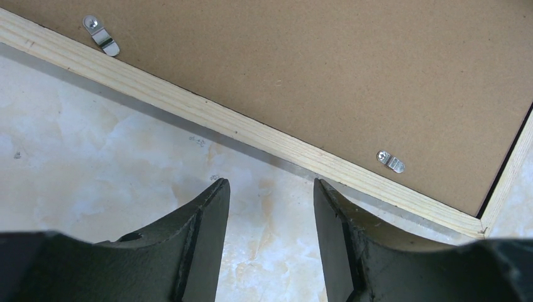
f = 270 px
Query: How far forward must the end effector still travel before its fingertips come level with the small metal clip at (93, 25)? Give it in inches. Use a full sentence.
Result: Along the gripper's pointing direction, the small metal clip at (93, 25) lies ahead of the fingertips by 2 in.
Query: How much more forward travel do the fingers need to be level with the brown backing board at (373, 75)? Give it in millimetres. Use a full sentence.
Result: The approach depth from the fingertips to the brown backing board at (373, 75) is about 72 mm.
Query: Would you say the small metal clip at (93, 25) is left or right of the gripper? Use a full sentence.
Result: To line up with the small metal clip at (93, 25), the gripper must shift left.
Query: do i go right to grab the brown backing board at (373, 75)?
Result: Yes.
